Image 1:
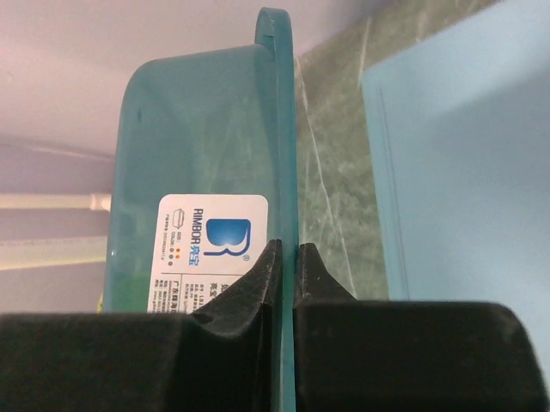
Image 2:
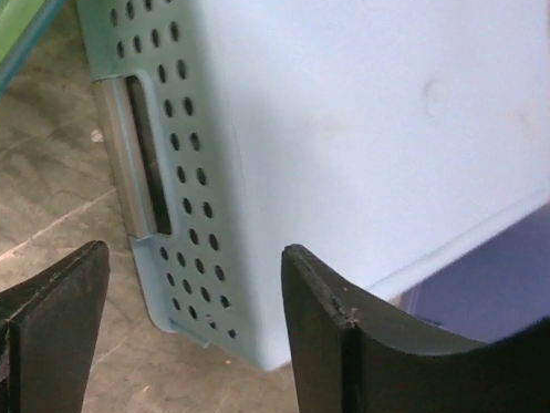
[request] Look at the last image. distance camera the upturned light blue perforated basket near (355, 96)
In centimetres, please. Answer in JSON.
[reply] {"answer_cm": 22.0}
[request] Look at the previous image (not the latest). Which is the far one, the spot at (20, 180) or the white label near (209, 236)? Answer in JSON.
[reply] {"answer": "spot at (20, 180)"}
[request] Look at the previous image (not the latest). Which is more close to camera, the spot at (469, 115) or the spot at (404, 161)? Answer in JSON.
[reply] {"answer": "spot at (469, 115)"}
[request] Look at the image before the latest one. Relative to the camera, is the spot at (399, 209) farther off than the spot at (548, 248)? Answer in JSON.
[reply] {"answer": true}
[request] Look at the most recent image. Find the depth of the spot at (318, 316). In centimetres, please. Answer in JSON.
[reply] {"answer_cm": 9.7}
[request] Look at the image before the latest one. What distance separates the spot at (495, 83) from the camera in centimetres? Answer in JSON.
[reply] {"answer_cm": 16.5}
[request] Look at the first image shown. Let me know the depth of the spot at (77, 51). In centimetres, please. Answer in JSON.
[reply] {"answer_cm": 38.6}
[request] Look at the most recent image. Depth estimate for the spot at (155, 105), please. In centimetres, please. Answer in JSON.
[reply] {"answer_cm": 20.2}
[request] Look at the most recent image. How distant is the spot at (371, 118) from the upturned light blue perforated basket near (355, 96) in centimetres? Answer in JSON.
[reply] {"answer_cm": 1.4}
